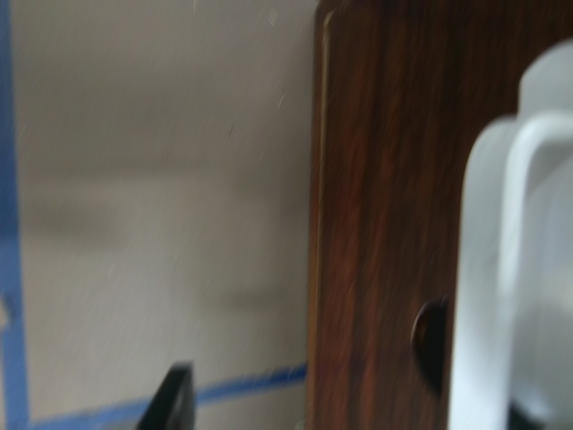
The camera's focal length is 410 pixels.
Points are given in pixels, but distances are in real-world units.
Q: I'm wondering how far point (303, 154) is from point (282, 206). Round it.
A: 4 cm
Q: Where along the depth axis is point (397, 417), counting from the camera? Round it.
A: 19 cm
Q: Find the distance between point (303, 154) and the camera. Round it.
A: 26 cm
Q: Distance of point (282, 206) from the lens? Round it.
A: 26 cm
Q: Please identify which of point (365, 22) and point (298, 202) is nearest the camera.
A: Point (365, 22)
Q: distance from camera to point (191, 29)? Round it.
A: 22 cm
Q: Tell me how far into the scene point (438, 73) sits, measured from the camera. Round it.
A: 17 cm
